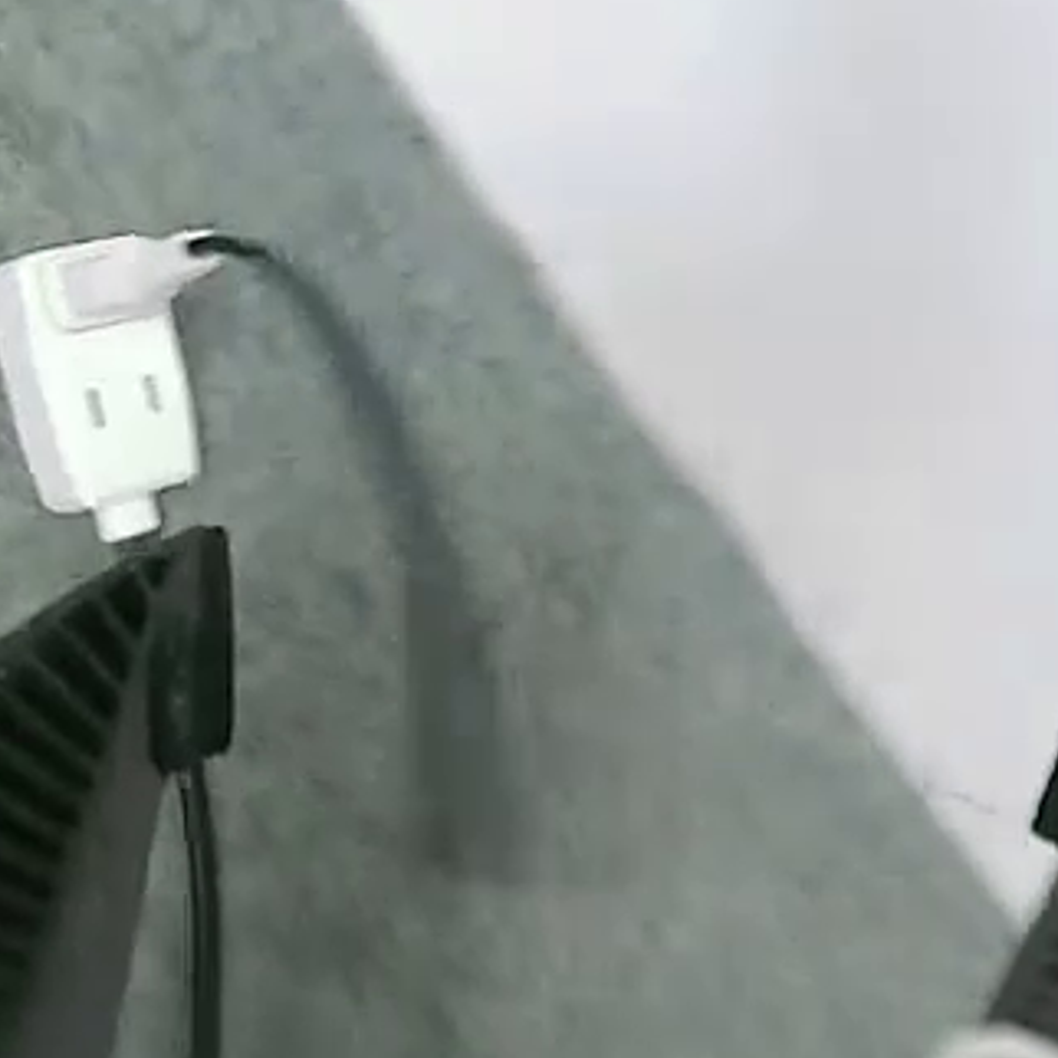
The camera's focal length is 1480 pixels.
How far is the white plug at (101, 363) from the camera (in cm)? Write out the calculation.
Physical size ≈ 6.0 cm
Opposite edges: (96, 242), (109, 540)
Apparent size = √((109 − 96)² + (540 − 242)²) = 298 px
Distance from the camera = focal length × physical size ÷ apparent size = 1480 × 6.0 ÷ 298 = 29.8 cm
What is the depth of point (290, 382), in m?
0.324
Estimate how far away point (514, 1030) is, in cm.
32.6
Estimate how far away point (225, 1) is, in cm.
33.3
